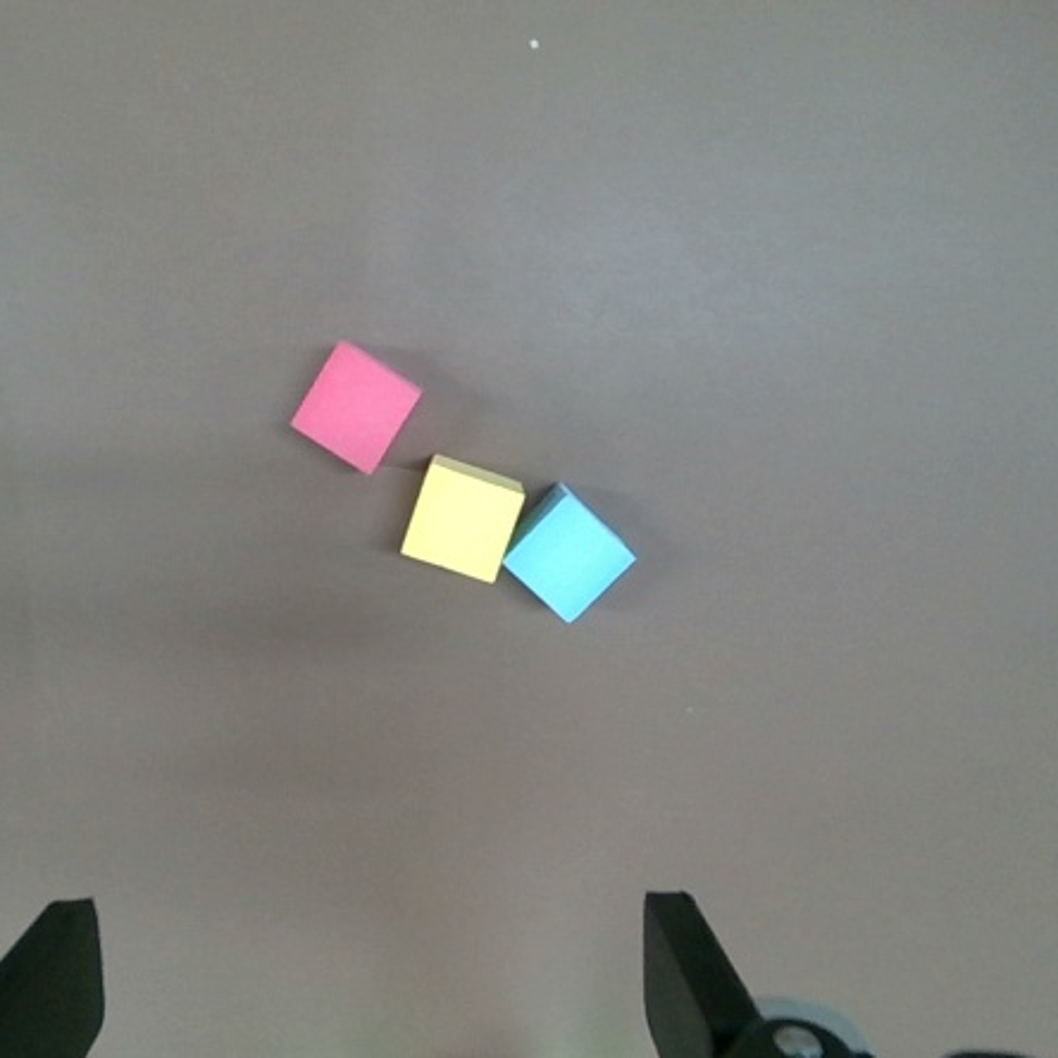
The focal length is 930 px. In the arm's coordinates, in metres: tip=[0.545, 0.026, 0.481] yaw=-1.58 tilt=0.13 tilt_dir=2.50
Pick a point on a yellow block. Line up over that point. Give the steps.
Yellow block: at (468, 506)
Spot straight below the gripper: (462, 521)
Error right in the picture ≈ 0.004 m
Error up in the picture ≈ 0.010 m
Picture right, in the arm's axes = (cos(yaw), sin(yaw)) = (cos(-1.58), sin(-1.58)) = (-0.009, -1.000)
Picture up, in the arm's axes = (-sin(yaw), cos(yaw)) = (1.000, -0.009)
Move = error right · picture right + error up · picture up = 0.004 · (-0.009, -1.000) + 0.010 · (1.000, -0.009) = (0.010, -0.004) m
New position = tip + move = (0.545, 0.026) + (0.010, -0.004) = (0.555, 0.022) m
Length of the move = √(0.010² + (-0.004)²) = 0.011 m
Lined up to begin with (within 0.02 m)? 0.011 < 0.02, so yes
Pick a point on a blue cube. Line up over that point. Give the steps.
Blue cube: at (568, 558)
Spot straight below the gripper: (462, 521)
Error right in the picture ≈ 0.066 m
Error up in the picture ≈ -0.024 m
Picture right, in the arm's axes = (cos(yaw), sin(yaw)) = (cos(-1.58), sin(-1.58)) = (-0.009, -1.000)
Picture up, in the arm's axes = (-sin(yaw), cos(yaw)) = (1.000, -0.009)
Move = error right · picture right + error up · picture up = 0.066 · (-0.009, -1.000) + (-0.024) · (1.000, -0.009) = (-0.025, -0.066) m
New position = tip + move = (0.545, 0.026) + (-0.025, -0.066) = (0.520, -0.040) m
Length of the move = √((-0.025)² + (-0.066)²) = 0.071 m
Lined up to begin with (within 0.02 m)? 0.071 ≥ 0.02, so no
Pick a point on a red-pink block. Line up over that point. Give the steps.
Red-pink block: at (358, 406)
Spot straight below the gripper: (462, 521)
Error right in the picture ≈ -0.063 m
Error up in the picture ≈ 0.072 m
Picture right, in the arm's axes = (cos(yaw), sin(yaw)) = (cos(-1.58), sin(-1.58)) = (-0.009, -1.000)
Picture up, in the arm's axes = (-sin(yaw), cos(yaw)) = (1.000, -0.009)
Move = error right · picture right + error up · picture up = -0.063 · (-0.009, -1.000) + 0.072 · (1.000, -0.009) = (0.073, 0.062) m
New position = tip + move = (0.545, 0.026) + (0.073, 0.062) = (0.618, 0.088) m
Length of the move = √(0.073² + 0.062²) = 0.096 m
Lined up to begin with (within 0.02 m)? 0.096 ≥ 0.02, so no
